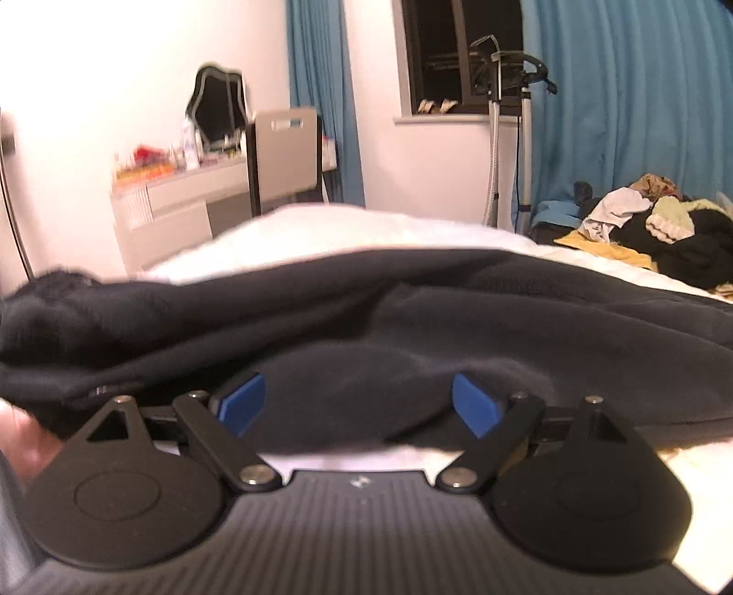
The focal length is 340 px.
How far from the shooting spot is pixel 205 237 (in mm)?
1302

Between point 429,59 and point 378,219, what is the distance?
1441 millimetres

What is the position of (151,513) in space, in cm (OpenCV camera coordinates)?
(-3.5, 3.6, 4.1)

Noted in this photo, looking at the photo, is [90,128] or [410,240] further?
[90,128]

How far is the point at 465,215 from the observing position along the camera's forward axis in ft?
5.306

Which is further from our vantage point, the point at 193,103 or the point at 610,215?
the point at 193,103

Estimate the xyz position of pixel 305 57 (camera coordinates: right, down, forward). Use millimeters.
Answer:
(-328, -1412, 1630)

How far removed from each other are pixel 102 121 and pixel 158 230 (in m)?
0.652

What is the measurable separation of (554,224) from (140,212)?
1.508 meters

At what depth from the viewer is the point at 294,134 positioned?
118.6cm

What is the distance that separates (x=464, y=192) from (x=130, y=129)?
1635 mm

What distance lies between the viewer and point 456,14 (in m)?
1.208

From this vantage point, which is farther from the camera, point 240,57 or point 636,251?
point 240,57

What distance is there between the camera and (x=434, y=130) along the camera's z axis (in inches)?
60.26

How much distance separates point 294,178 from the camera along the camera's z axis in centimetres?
128.2

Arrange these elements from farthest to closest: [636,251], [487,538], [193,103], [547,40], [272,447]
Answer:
[193,103] > [547,40] > [636,251] > [272,447] > [487,538]

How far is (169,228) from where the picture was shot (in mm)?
1161

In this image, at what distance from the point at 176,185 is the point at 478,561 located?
4.619 ft

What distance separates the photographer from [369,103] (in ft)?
5.522

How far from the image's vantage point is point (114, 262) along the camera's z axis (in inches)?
50.49

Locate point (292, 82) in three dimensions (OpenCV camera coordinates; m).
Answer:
(-0.417, -1.315, 1.764)

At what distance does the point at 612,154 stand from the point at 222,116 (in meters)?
1.838

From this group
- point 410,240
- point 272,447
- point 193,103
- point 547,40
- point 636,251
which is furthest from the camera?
point 193,103
